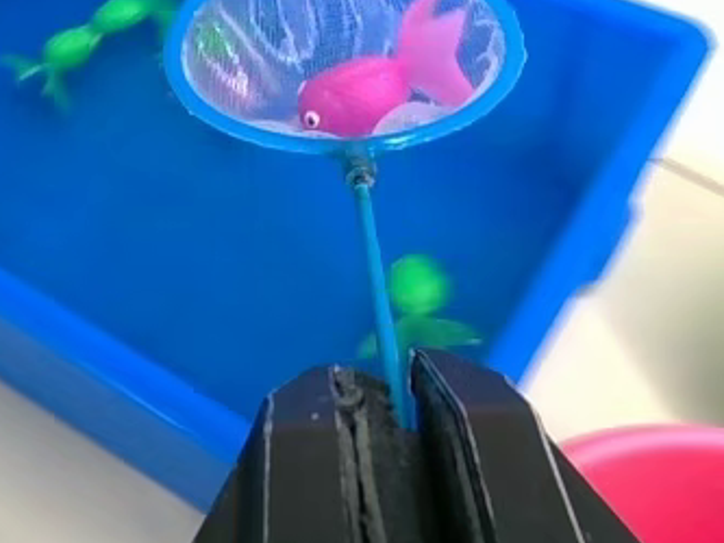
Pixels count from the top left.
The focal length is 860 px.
What's the camera depth reading for the pink fish @ (x=368, y=81)? Answer in a sentence.

In camera coordinates, the pink fish @ (x=368, y=81) has a depth of 188 mm.

point (x=35, y=409) further from lens than point (x=351, y=59)

yes

Along the viewing direction, how far away is point (x=270, y=140)? Answer in a sentence.

Point (x=270, y=140) has a depth from the camera of 174 mm.

Point (x=372, y=402) — depth? Answer in a sentence.

Looking through the camera, point (x=372, y=402) is about 79 mm away.

i need the depth for point (x=131, y=502)
Answer in a sentence.

Looking through the camera, point (x=131, y=502) is about 238 mm away.

How far back from the lens is point (x=61, y=331)? Answer in a sentence.

From where the picture was taken, point (x=61, y=331) is about 191 mm away.

What's the z-distance of point (x=75, y=507) from the camera? Answer in a sentence.

The camera is separated from point (x=75, y=507) by 236 mm.

